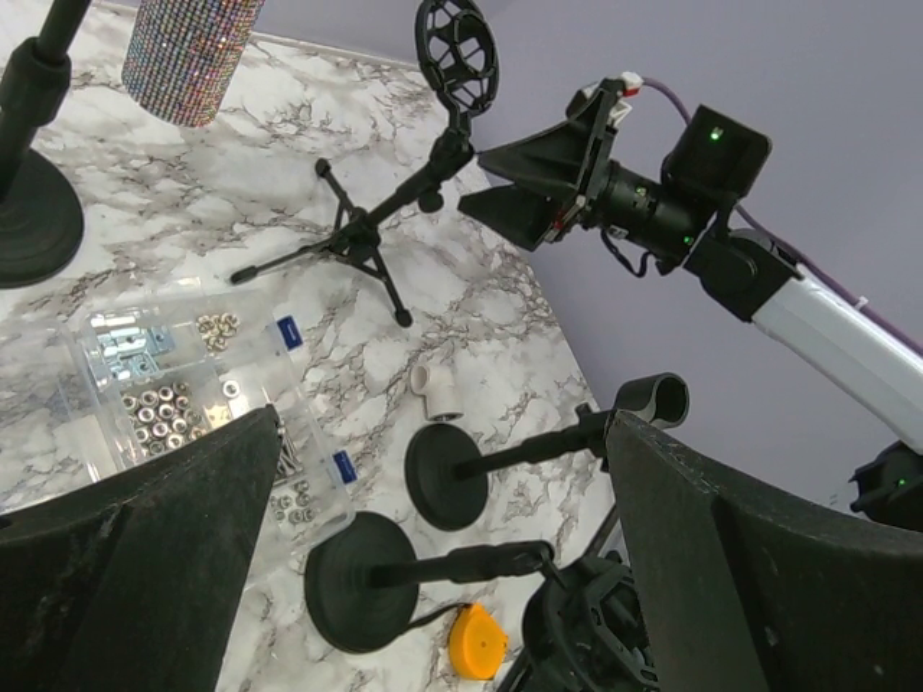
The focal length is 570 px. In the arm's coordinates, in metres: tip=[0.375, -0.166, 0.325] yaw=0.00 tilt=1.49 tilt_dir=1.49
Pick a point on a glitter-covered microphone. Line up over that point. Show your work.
Glitter-covered microphone: pixel (188, 43)
Where the gripper would land: (79, 586)
Offset right in the image ~ -0.085 m, ignoring height (the point only appears right of the landing spot because of the viewpoint)
Offset up in the image ~ 0.154 m
Image right, in the arm's axes = (cos(yaw), sin(yaw)) = (cos(0.00), sin(0.00)) = (1.000, 0.000)
Image up, in the arm's axes = (-sin(yaw), cos(yaw)) = (0.000, 1.000)
Move = offset right * image right + offset up * image up = -0.085 * (1.000, 0.000) + 0.154 * (0.000, 1.000) = (-0.085, 0.154) m
Goal = tip + move = (0.375, -0.166) + (-0.085, 0.154) = (0.290, -0.012) m
Distance to move = sqrt((-0.085)**2 + 0.154**2) = 0.176 m
Lined up already (within 0.02 m)? 0.176 >= 0.02, so no
